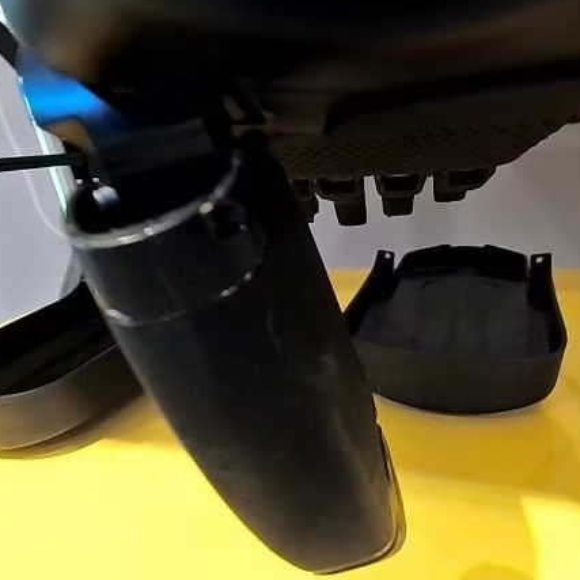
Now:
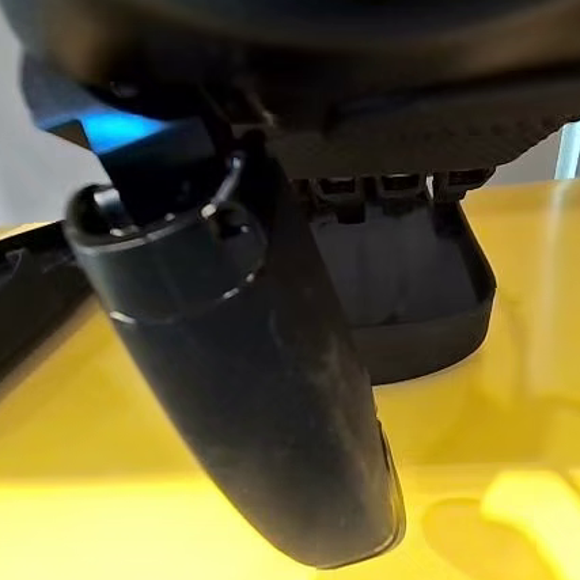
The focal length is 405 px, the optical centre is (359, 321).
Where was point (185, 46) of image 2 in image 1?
on the gripper
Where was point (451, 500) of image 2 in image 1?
[555, 516]
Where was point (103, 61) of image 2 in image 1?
on the gripper
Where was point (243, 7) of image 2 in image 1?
on the gripper
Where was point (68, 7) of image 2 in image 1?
on the gripper
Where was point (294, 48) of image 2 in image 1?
on the gripper
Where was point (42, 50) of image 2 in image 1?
on the gripper
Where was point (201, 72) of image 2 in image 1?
on the gripper
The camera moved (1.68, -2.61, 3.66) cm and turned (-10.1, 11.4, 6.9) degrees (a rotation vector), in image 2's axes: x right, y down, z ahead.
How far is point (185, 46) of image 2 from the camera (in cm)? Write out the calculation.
Match in image 1: it moves with the camera, so can't triangulate
Estimated depth ≈ 4.5 cm
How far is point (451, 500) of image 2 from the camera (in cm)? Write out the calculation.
Match in image 1: (555, 516)
Lens distortion: small
With the camera's turn undone = (555, 516) rotated by (10.1, -11.4, -6.9) degrees = (470, 407)
Parallax in y = 407 − 500 = -93 px
Pixels from centre = 407 − 321 = 86 px
Depth = (focal length × move down − pixels from centre × move ahead) ÷ parallax = (405 × (-2.61) − 86 × 3.66) ÷ (-93) = (-1057.05 − 314.76) ÷ (-93) = -1371.81 ÷ (-93) = 14.8 cm
